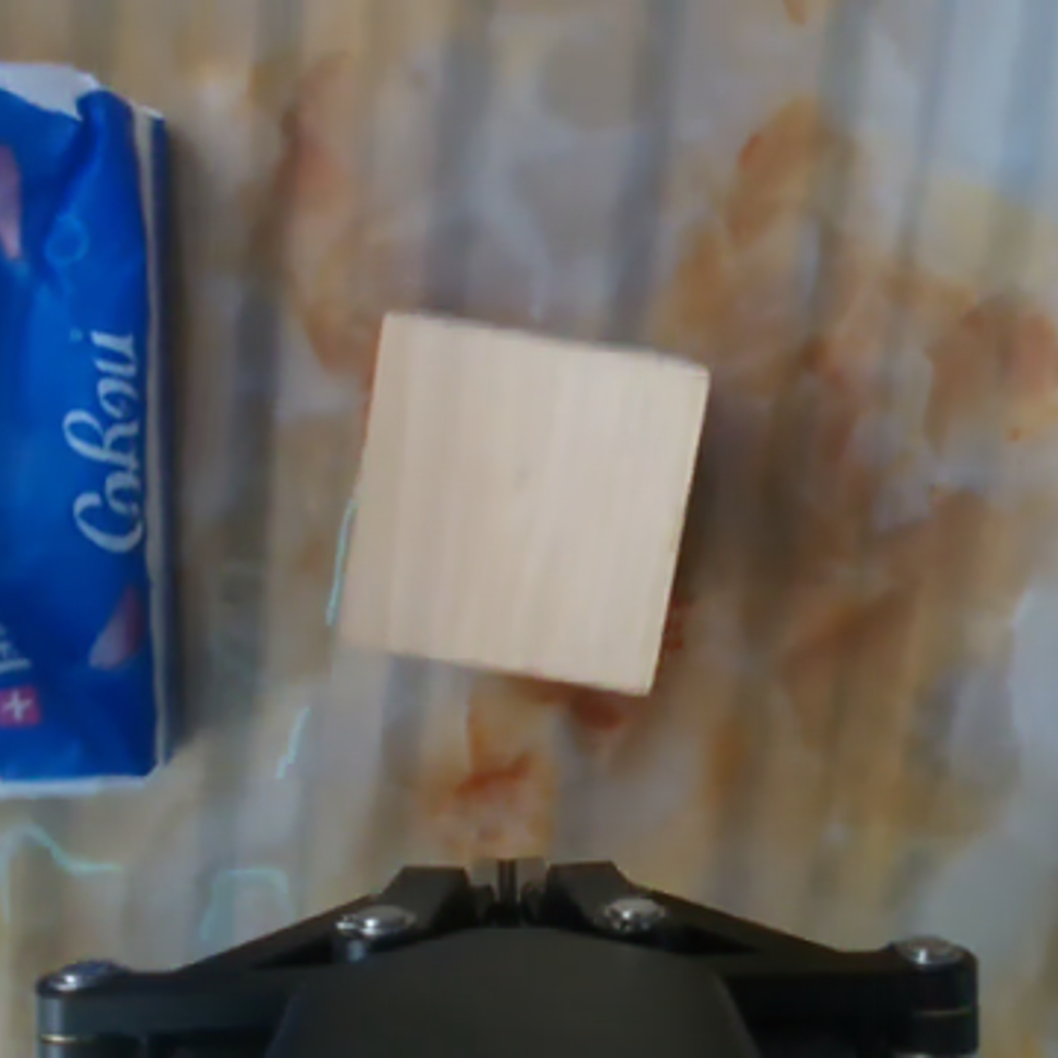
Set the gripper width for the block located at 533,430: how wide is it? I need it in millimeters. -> 58
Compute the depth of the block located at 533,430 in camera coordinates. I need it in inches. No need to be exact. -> 9
